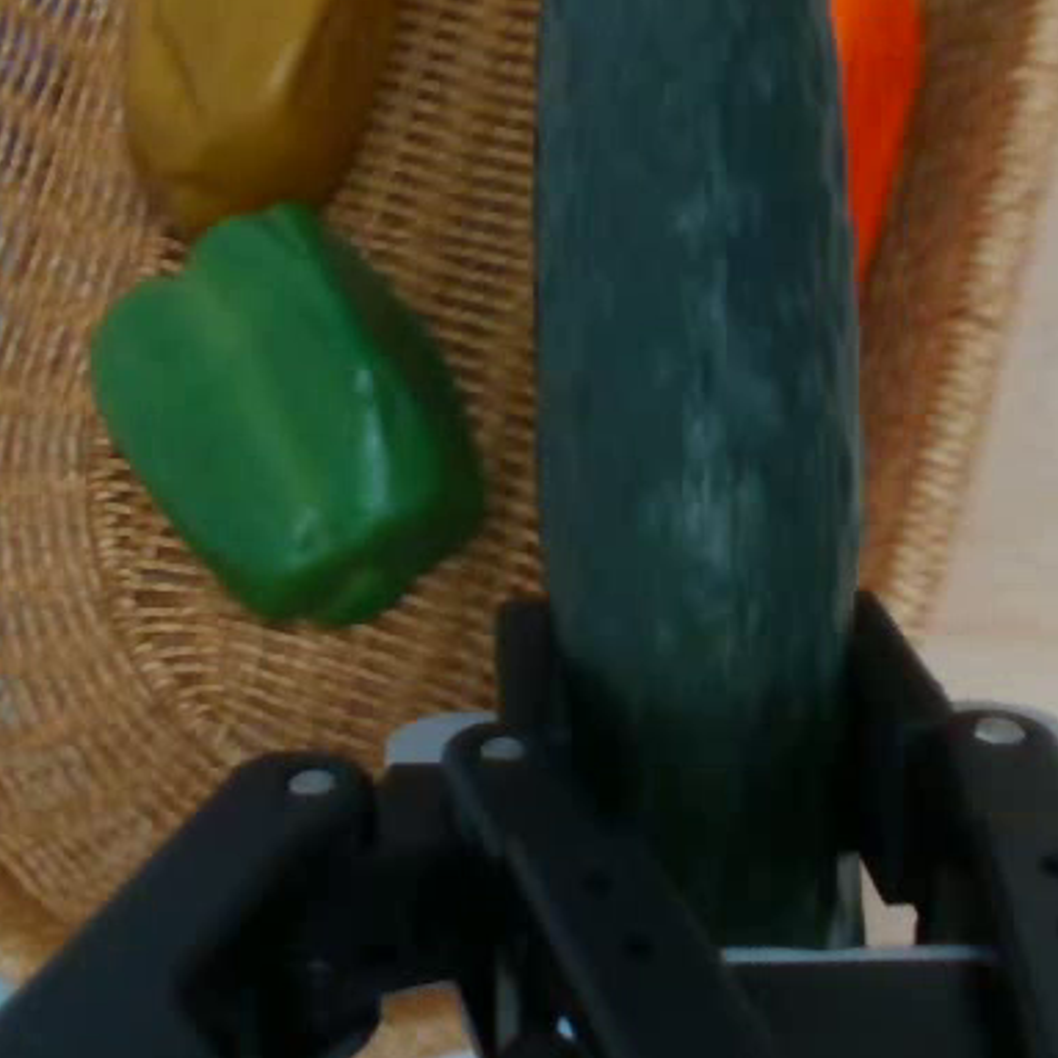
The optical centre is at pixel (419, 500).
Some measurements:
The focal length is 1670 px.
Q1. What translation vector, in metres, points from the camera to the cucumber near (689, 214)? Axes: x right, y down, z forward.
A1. [0.026, -0.028, 0.161]

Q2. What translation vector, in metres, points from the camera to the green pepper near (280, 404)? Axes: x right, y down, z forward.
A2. [-0.028, -0.019, 0.332]

